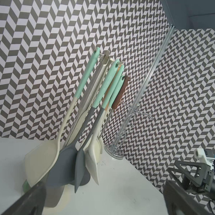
TCP delta to the mint handle at pixel (106, 85) - Right by 0.019 m; up by 0.018 m; forward by 0.219 m.
